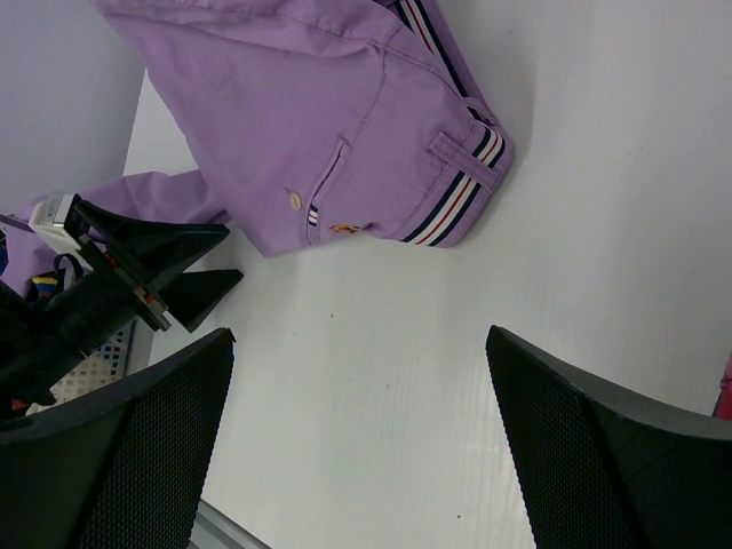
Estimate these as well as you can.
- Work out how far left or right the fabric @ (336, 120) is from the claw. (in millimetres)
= 16 left
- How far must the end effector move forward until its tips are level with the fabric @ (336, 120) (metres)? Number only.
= 0.205
